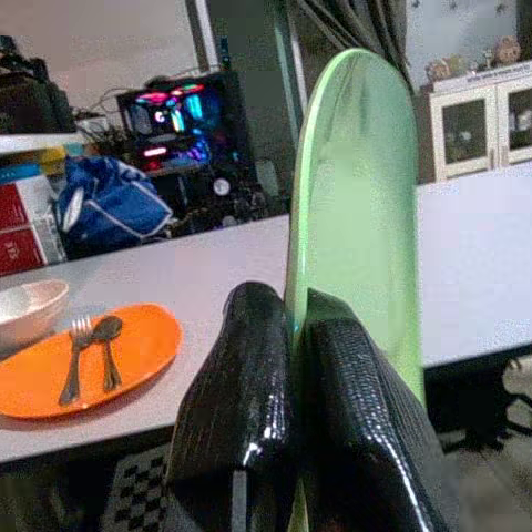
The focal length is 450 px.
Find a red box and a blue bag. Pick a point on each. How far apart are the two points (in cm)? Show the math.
Red box: pixel (1, 238), depth ≈ 103.5 cm
Blue bag: pixel (108, 205), depth ≈ 110.3 cm
Difference across the image ≈ 24.0 cm
Depth difference = 110.3 − 103.5 = 6.8 cm
Distance = √(difference across the image² + depth difference²) = √(24.0² + 6.8²) = 24.9 cm
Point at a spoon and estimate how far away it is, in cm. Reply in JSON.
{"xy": [109, 328], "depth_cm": 56.2}
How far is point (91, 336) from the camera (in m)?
0.555
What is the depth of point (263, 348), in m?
0.070
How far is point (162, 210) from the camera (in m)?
1.137
